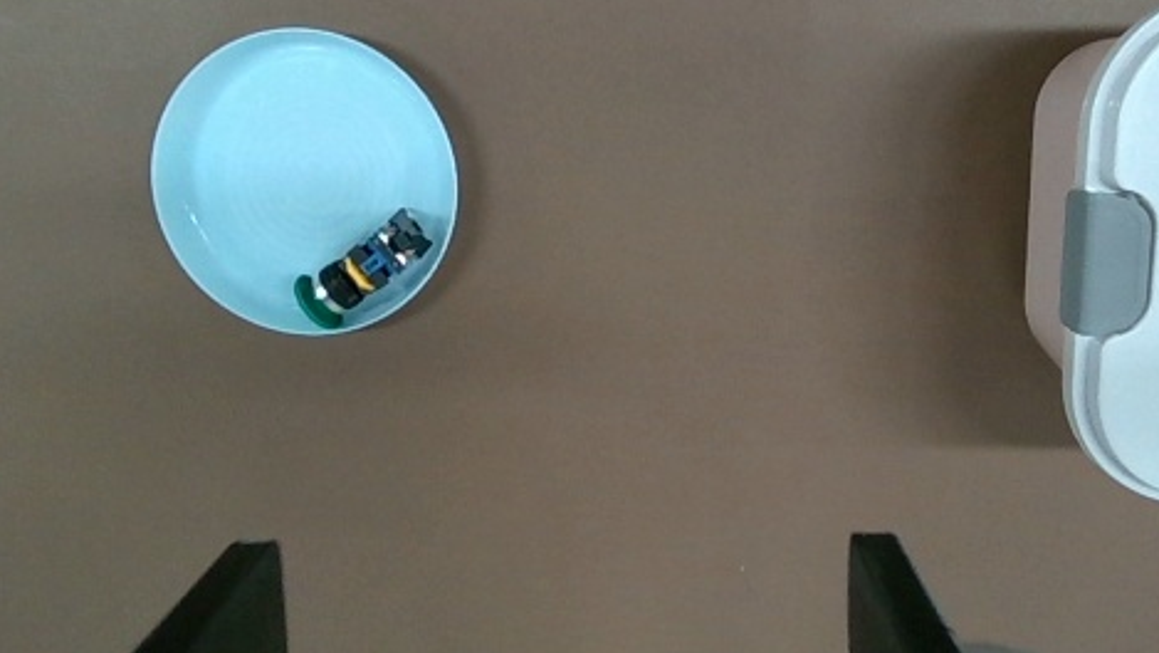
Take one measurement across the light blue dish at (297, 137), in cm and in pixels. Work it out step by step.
True span ≈ 18.7 cm
Edges: (193, 71), (415, 293)
Span in the image = √((415 − 193)² + (293 − 71)²) = 314 px
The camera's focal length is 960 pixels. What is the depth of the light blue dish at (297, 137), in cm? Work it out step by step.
Depth = focal length × true span ÷ span in the image = 960 × 18.7 ÷ 314 = 57.2 cm
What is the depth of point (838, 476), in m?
0.602
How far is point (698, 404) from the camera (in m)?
0.599
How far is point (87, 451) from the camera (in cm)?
62.3
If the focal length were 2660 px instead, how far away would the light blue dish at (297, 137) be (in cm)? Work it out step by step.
Depth = focal length × true span ÷ span in the image = 2660 × 18.7 ÷ 314 = 158.4 cm
